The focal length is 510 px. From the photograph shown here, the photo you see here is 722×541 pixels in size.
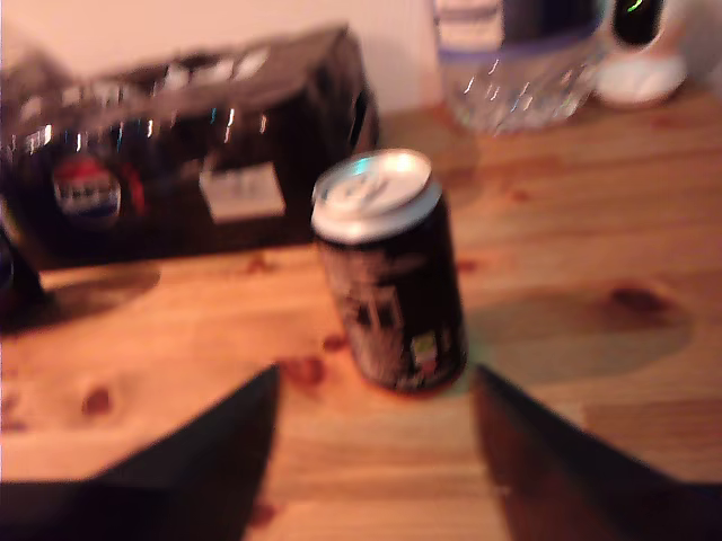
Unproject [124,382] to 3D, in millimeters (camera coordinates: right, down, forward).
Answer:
(-155, 70, 327)

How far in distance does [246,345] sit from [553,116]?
36.5 centimetres

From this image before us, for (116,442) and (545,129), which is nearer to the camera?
(116,442)

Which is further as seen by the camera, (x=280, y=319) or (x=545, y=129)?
(x=545, y=129)

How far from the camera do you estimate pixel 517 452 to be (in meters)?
0.10

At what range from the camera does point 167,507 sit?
0.07 m

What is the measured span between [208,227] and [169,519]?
362mm

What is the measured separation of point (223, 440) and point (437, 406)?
18.3cm

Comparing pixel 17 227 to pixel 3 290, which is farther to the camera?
pixel 17 227

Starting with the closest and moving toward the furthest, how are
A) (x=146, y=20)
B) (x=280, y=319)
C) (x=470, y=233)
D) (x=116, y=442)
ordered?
(x=116, y=442) → (x=280, y=319) → (x=470, y=233) → (x=146, y=20)

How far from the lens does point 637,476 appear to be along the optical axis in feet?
0.26

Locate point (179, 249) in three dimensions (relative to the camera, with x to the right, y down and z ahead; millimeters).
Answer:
(-160, -20, 433)

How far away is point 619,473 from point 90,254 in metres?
0.47

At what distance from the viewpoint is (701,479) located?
8.03 inches

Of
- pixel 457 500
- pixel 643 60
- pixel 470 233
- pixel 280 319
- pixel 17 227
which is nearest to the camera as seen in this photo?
pixel 457 500

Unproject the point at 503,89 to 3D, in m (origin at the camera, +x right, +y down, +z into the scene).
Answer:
(0.127, -0.174, 0.484)

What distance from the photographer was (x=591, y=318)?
0.944 ft

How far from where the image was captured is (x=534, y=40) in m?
0.44

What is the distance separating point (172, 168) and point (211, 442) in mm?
343

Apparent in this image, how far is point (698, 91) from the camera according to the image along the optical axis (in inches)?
19.70

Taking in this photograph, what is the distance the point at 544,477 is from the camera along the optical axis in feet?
0.30

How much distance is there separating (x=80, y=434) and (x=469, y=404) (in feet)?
0.73

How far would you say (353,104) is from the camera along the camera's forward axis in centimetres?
46.5
